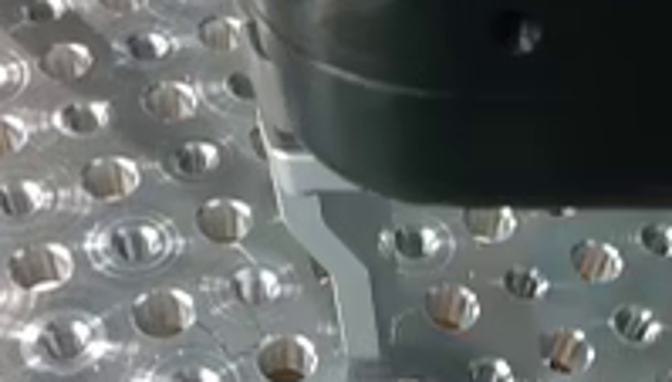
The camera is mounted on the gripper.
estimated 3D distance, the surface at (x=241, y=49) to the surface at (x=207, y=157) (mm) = 27
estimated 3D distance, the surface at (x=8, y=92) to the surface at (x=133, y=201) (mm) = 32
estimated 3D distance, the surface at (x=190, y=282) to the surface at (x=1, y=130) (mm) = 44
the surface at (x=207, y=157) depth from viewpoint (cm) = 18.4
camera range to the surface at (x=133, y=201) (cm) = 17.7
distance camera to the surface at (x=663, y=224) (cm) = 18.0
